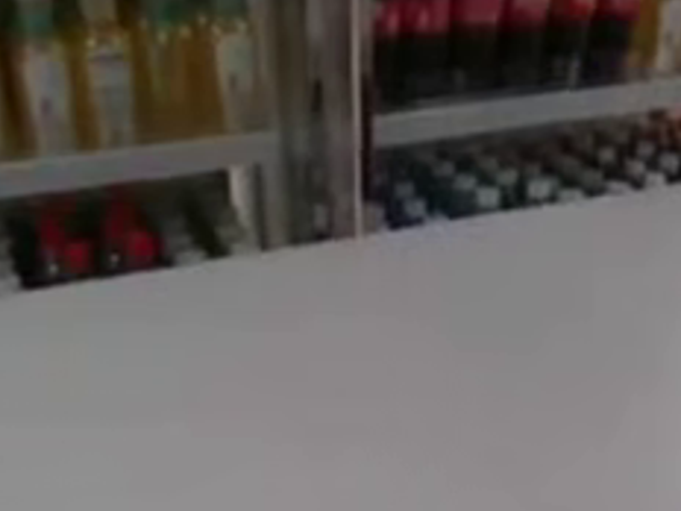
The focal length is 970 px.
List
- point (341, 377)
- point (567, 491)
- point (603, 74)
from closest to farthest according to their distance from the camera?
point (567, 491) < point (341, 377) < point (603, 74)

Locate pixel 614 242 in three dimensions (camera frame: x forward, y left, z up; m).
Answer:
(0.677, -0.191, 0.008)

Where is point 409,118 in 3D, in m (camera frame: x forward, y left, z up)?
(1.214, -0.085, 0.166)

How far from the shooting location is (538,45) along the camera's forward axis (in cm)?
127.9

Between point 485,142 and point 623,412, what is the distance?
1.087 meters

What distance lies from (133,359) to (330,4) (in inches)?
23.69

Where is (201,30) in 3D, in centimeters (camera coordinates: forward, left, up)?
(112.6, 15.9, 25.3)

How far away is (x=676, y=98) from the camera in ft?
4.514

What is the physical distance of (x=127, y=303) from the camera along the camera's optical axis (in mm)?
593

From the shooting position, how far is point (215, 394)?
1.637 ft

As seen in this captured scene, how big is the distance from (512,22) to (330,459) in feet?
3.047

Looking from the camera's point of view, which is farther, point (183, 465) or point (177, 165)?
point (177, 165)

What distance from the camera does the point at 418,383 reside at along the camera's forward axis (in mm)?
511

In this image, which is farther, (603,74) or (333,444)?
(603,74)

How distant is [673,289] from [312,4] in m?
0.565

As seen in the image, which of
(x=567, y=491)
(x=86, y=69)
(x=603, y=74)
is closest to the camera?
(x=567, y=491)

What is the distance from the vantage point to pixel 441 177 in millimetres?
1396

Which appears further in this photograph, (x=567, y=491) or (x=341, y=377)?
(x=341, y=377)

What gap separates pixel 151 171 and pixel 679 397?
759 millimetres

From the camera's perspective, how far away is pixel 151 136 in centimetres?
113.7

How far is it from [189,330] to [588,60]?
0.940m

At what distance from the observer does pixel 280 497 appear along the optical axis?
0.423 metres

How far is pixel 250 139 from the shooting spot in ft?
3.755
